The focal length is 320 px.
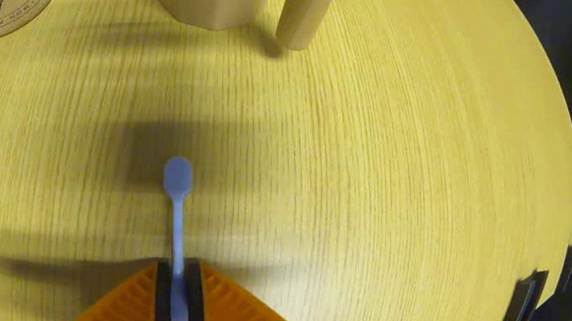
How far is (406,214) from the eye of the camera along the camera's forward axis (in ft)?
0.61

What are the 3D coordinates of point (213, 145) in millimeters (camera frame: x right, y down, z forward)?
(-37, -9, 160)

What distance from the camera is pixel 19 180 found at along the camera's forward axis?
0.12 meters

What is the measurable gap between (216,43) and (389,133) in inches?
4.91

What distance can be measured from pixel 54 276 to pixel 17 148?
8.3cm

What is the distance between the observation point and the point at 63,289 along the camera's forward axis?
0.385 ft

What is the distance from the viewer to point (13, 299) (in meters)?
0.10

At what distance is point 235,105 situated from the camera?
0.17 metres

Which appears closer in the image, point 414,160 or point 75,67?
point 75,67

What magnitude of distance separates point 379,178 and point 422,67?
11.2 cm

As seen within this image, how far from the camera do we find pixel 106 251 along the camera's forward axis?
130mm

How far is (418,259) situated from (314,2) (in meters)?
0.17

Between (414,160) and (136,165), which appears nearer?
(136,165)

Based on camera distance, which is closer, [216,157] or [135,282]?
[135,282]

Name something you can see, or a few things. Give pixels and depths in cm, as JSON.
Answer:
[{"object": "pale blue toothbrush", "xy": [177, 203], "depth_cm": 14.3}]

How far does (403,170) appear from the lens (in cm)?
19.3

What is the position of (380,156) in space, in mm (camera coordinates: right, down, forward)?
(59, -2, 190)

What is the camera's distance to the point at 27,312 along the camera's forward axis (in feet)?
0.35
